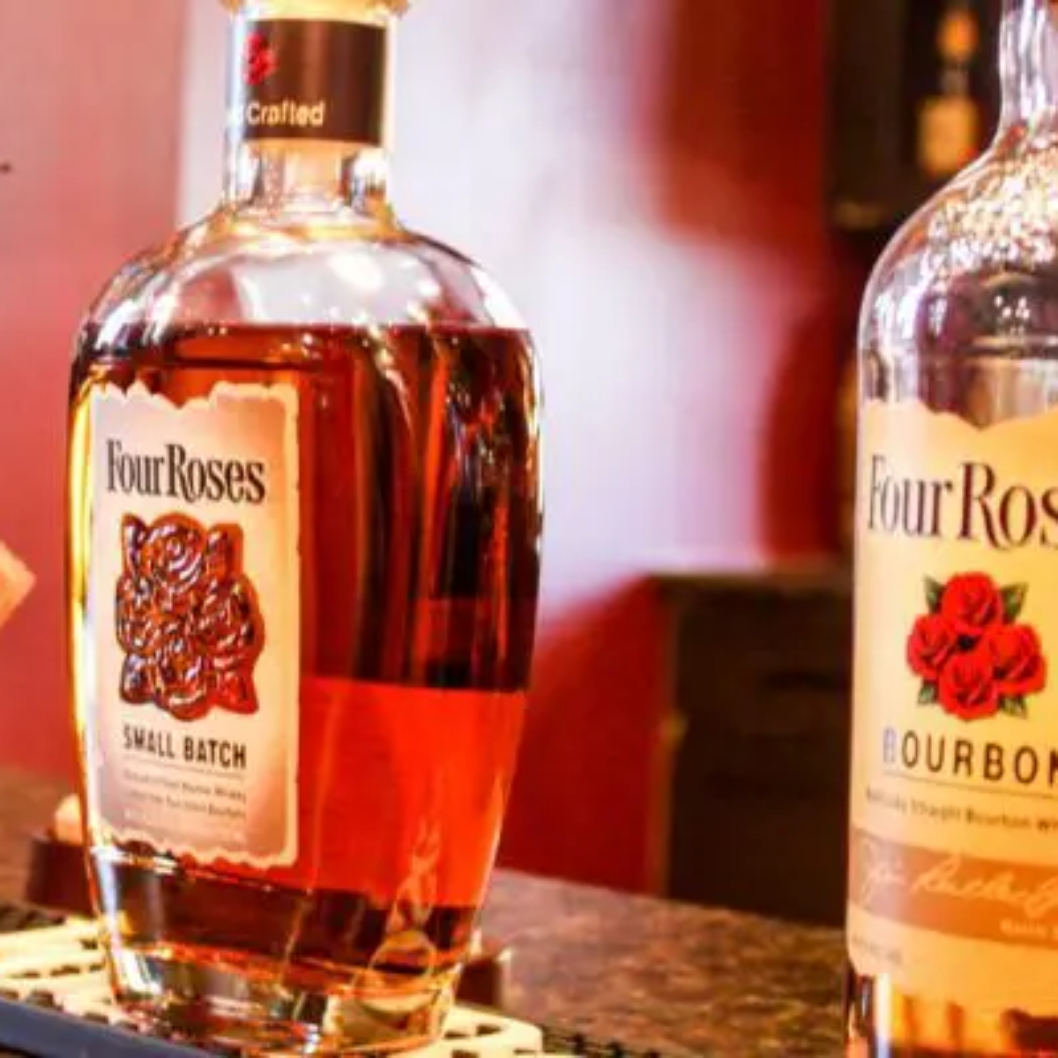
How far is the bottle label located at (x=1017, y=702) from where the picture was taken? Roughly 689 millimeters.
